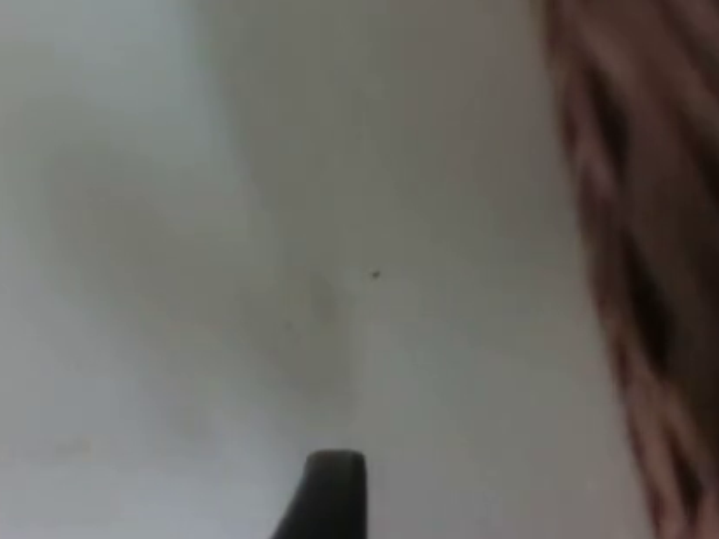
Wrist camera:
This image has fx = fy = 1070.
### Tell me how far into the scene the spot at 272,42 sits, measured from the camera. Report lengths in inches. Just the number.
5.3

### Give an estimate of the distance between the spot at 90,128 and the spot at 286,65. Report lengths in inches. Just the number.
1.0

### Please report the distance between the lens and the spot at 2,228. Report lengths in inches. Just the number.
5.0

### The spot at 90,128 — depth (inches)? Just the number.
5.1

